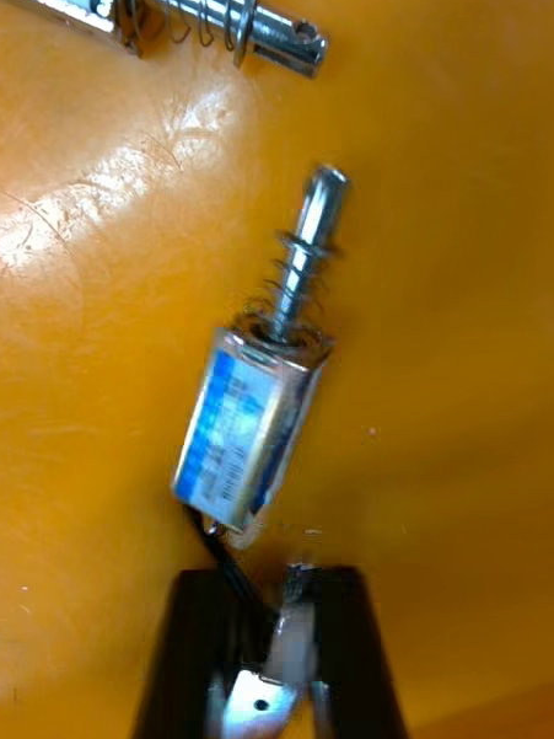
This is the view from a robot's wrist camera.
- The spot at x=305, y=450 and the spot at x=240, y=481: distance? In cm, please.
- That's roughly 1.4cm.
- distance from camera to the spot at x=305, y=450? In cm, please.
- 8.9cm or so.
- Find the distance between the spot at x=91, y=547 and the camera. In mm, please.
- About 97mm from the camera.
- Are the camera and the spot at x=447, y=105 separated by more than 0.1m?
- nope
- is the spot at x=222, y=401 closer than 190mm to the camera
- yep
